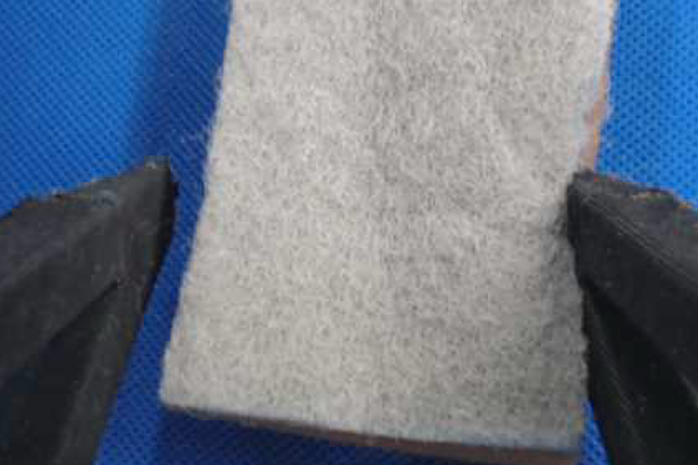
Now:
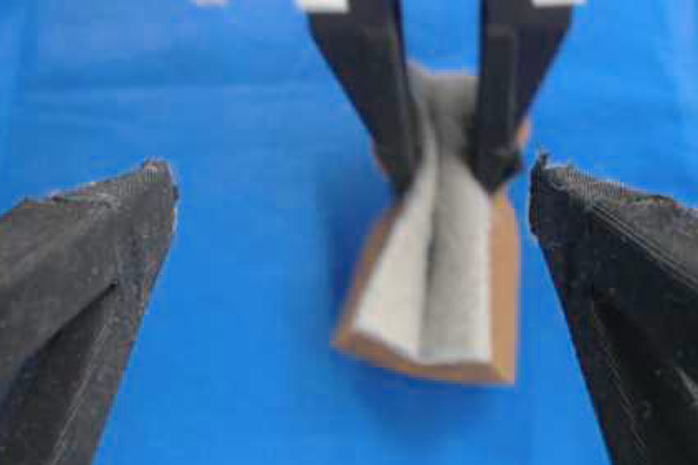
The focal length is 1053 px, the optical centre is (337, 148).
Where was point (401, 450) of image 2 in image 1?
out of view
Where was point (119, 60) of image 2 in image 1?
out of view
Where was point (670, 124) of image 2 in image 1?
out of view
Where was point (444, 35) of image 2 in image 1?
out of view
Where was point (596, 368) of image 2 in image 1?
on the gripper
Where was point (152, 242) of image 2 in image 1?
on the gripper
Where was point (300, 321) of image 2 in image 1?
out of view
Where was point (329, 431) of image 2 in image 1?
out of view
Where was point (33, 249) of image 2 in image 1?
on the gripper
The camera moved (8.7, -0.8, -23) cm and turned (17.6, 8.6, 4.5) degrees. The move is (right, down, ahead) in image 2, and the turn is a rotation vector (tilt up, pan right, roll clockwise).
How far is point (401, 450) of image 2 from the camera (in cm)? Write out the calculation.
Match in image 1: out of view, so can't triangulate
Estimated depth ≈ 34.2 cm
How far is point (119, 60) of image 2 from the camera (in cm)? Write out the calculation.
Match in image 1: out of view, so can't triangulate
Estimated depth ≈ 41.9 cm
